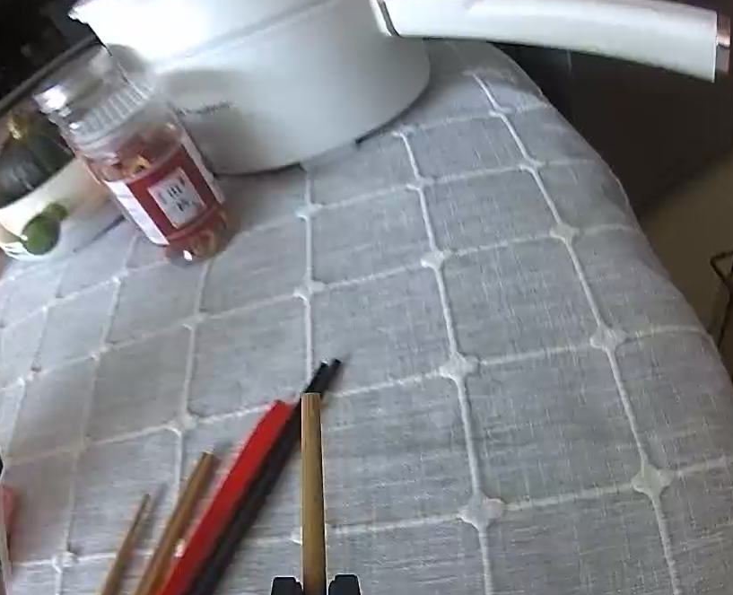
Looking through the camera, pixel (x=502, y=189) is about 32.1 cm away.
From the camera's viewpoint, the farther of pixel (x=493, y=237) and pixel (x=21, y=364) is pixel (x=21, y=364).
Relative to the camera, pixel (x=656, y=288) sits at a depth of 24.8 cm.
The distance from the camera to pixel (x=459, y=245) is 29.9 cm.
